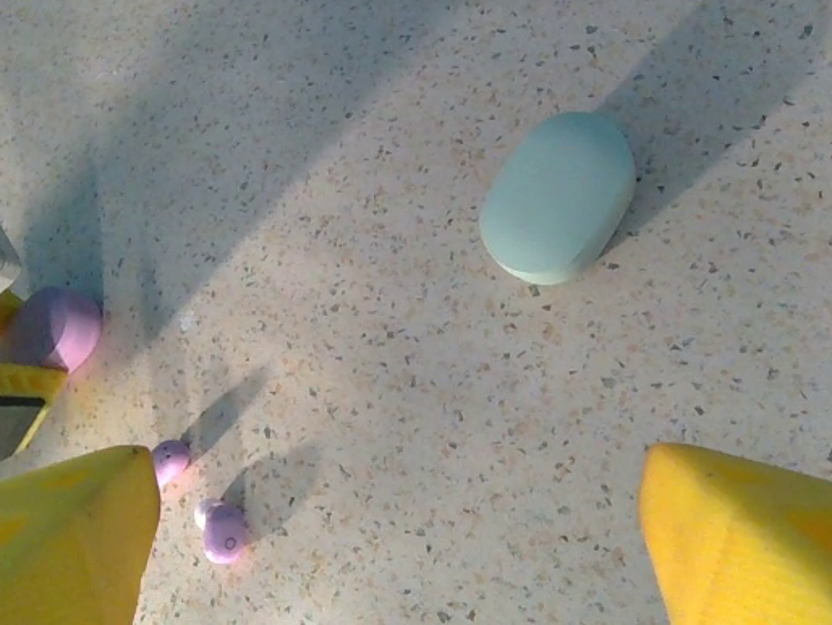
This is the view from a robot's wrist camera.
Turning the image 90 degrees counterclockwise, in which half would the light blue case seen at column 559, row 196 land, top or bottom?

top

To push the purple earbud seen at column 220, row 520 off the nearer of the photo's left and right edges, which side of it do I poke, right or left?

right

